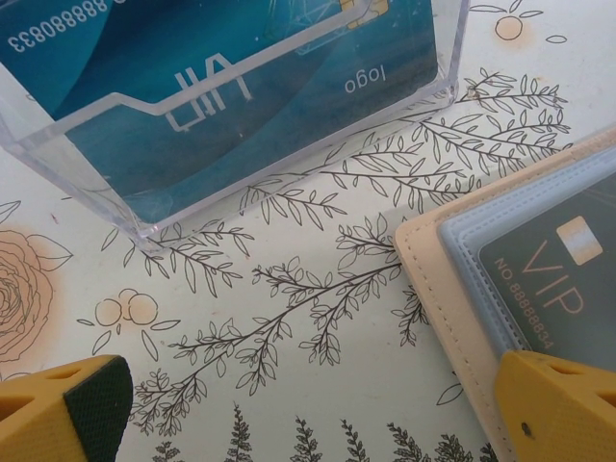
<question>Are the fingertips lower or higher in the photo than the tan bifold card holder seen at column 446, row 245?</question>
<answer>Lower.</answer>
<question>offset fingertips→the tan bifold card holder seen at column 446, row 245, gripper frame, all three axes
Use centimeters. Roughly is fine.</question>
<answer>4 cm right, 2 cm up and 2 cm forward.</answer>
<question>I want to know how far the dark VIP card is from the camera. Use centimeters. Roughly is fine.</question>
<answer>Approximately 10 cm.</answer>
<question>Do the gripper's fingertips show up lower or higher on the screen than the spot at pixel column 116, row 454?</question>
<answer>Higher.</answer>
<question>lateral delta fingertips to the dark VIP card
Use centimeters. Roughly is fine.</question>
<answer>6 cm right.</answer>
